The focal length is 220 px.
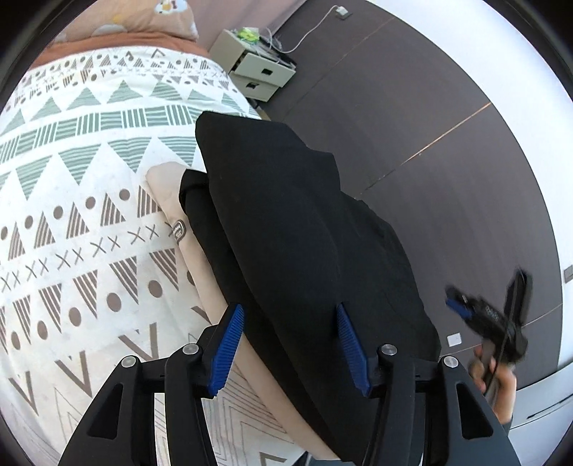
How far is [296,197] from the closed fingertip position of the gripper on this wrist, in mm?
74

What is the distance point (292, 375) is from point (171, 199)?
21.0 centimetres

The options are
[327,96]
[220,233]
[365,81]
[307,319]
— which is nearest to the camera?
[307,319]

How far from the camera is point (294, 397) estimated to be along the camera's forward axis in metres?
0.17

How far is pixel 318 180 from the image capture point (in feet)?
0.62

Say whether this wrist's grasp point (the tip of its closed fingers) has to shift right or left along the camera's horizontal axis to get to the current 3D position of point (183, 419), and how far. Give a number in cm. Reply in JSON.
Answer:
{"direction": "left", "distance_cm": 2.8}

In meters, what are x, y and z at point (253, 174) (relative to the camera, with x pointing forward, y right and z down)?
(0.143, -0.023, -0.050)

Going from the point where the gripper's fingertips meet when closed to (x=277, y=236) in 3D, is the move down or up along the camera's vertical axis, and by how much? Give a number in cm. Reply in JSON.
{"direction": "up", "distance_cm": 4.2}

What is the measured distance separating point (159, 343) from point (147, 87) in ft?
1.46

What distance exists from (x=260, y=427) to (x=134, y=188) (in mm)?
321

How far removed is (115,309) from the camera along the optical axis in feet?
0.50

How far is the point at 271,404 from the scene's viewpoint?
197 millimetres

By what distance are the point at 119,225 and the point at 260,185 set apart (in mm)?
171

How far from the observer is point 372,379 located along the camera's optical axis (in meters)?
0.06

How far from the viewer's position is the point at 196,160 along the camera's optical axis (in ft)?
0.96

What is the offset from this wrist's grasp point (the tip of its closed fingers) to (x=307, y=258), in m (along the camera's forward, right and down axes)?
(0.003, 0.012, -0.029)

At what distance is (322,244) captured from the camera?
0.15 meters

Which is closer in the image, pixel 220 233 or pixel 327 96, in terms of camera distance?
pixel 220 233

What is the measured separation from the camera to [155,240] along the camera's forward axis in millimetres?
205

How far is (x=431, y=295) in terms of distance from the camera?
3.441 feet

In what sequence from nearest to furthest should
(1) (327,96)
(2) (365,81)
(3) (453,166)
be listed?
(3) (453,166)
(2) (365,81)
(1) (327,96)

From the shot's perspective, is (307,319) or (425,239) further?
(425,239)

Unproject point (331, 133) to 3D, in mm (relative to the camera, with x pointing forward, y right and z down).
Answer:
(1166, 261, -687)

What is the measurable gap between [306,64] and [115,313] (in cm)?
158.1

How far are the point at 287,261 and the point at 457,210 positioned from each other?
3.711 ft

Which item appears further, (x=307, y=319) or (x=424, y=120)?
(x=424, y=120)

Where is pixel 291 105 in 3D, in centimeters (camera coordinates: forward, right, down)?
(125.1, 2.2, -96.0)
